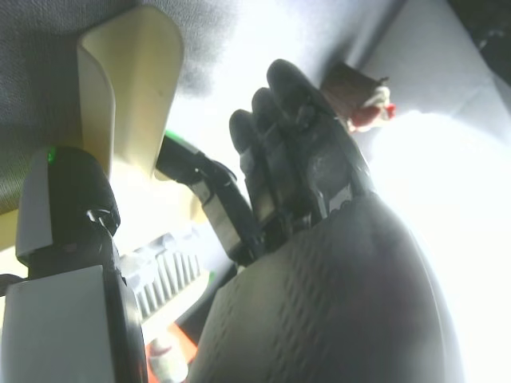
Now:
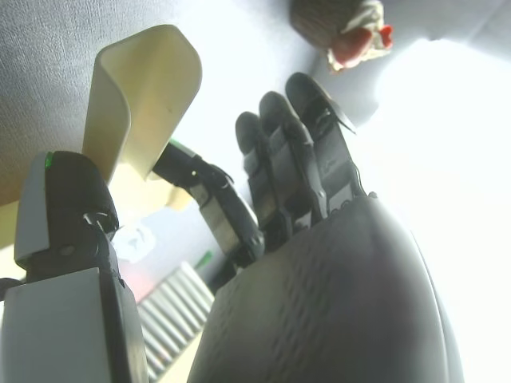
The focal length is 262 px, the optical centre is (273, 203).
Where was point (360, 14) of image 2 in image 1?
[374, 97]
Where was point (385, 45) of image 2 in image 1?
[389, 118]
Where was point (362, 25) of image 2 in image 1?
[375, 104]
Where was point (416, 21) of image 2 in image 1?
[411, 98]
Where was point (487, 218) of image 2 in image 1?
[465, 254]
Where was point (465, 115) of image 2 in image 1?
[447, 170]
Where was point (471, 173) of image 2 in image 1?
[452, 216]
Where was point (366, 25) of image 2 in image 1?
[377, 104]
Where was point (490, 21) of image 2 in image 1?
[466, 105]
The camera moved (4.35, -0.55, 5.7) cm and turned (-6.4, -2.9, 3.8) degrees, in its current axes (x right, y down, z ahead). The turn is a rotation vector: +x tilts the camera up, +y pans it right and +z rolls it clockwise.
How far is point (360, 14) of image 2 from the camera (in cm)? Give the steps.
In image 1: (374, 97)
Lens distortion: small
Corrected for the turn = (374, 97) rotated by (6.4, 2.9, -3.8) degrees = (387, 51)
Shift in y = 51 - 14 = 37 px
Pixels from centre = 51 - 203 = -152 px
Depth = (focal length * move down - pixels from centre * move ahead) / shift = (262 * (-0.55) - (-152) * 5.7) / 37 = (-144.1 - (-866.4)) / 37 = 722.3 / 37 = 19.5 cm
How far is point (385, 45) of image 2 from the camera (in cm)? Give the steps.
In image 1: (389, 118)
Lens distortion: small
Corrected for the turn = (389, 118) rotated by (6.4, 2.9, -3.8) degrees = (404, 73)
Shift in y = 73 - 45 = 28 px
Pixels from centre = 73 - 203 = -130 px
Depth = (focal length * move down - pixels from centre * move ahead) / shift = (262 * (-0.55) - (-130) * 5.7) / 28 = (-144.1 - (-741)) / 28 = 596.9 / 28 = 21.3 cm
